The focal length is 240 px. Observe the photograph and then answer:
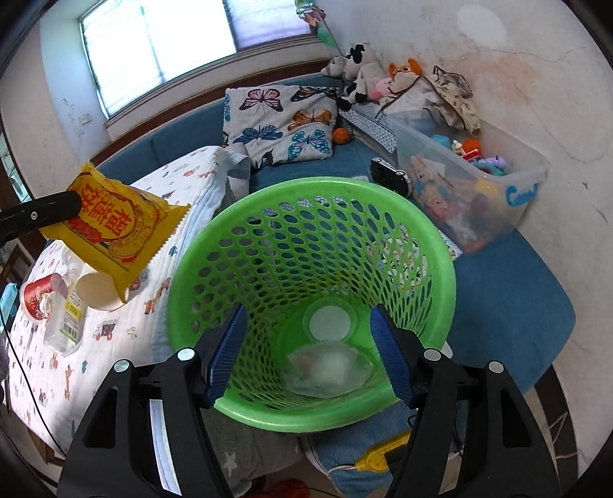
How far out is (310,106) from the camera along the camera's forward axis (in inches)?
40.25

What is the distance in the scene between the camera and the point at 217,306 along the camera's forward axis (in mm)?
260

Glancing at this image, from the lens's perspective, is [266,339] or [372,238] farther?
[266,339]

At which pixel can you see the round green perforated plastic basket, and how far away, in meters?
(306,199), 0.298 meters

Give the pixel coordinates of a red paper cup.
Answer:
(36, 301)

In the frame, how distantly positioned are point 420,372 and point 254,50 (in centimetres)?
209.5

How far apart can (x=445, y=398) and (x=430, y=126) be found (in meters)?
0.80

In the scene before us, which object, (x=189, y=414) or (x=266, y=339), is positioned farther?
(x=266, y=339)

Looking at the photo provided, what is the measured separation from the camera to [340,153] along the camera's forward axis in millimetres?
1011

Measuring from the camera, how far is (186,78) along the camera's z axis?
1.35 metres

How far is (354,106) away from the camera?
3.288 feet

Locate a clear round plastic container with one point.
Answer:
(329, 323)

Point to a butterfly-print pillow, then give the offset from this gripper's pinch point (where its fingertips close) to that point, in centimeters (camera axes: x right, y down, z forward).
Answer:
[283,123], offset (-12.1, -63.4, 89.5)

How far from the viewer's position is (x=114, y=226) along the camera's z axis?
113mm

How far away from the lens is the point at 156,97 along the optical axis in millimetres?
1361

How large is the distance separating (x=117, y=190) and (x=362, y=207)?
24.9cm

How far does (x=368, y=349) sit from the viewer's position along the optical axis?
13.91 inches

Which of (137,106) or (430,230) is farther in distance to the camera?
(137,106)

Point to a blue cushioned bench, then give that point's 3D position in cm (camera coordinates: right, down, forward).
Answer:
(509,276), at (49.3, 7.2, 41.9)

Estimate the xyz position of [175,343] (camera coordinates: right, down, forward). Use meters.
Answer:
(-0.116, 0.083, 0.170)

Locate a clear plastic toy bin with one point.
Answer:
(479, 184)

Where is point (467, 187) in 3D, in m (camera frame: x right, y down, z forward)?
(0.339, -0.127, 0.409)

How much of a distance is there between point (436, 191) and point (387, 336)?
0.56 metres
